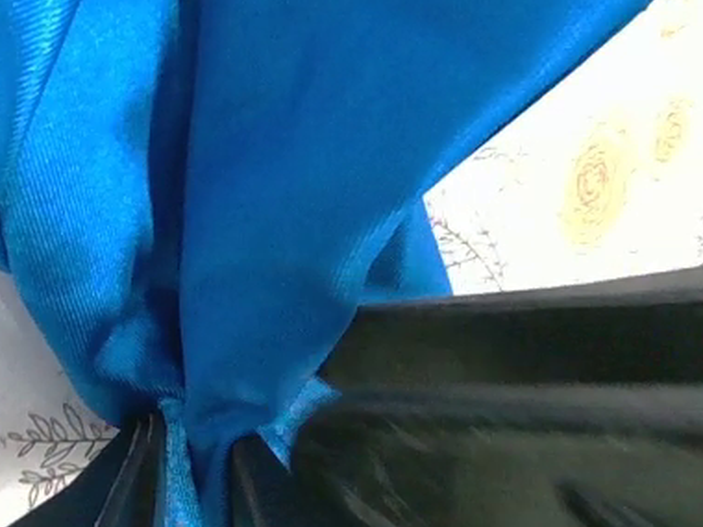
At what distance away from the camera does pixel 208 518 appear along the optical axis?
5.69 inches

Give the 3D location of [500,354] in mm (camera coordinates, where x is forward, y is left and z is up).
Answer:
(132, -23, -15)

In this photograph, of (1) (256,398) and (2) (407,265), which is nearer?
(1) (256,398)

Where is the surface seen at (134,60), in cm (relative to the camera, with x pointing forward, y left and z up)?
(12.1, 3.3, 3.1)

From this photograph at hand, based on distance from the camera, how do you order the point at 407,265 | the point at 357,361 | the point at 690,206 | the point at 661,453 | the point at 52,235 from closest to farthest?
the point at 661,453 < the point at 52,235 < the point at 357,361 < the point at 407,265 < the point at 690,206

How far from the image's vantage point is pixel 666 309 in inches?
5.02

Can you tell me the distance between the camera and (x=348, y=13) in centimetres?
11.6

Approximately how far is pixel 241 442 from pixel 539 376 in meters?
0.048

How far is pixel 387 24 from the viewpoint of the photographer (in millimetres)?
113

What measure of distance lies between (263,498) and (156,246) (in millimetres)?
51

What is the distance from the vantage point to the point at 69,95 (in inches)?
4.42

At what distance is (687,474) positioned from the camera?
0.306 ft

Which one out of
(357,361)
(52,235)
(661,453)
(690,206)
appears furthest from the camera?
(690,206)

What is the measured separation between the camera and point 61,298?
0.385 ft

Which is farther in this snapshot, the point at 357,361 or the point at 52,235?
the point at 357,361

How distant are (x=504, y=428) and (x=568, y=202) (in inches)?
5.97

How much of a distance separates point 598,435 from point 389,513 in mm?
28

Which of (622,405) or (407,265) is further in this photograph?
(407,265)

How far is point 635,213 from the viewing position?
26.9 centimetres

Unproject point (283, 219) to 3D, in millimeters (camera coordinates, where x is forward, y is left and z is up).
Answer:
(120, 10, 7)

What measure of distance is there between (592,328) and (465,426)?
0.130 feet

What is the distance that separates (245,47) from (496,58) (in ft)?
0.128

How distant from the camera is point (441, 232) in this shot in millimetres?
199
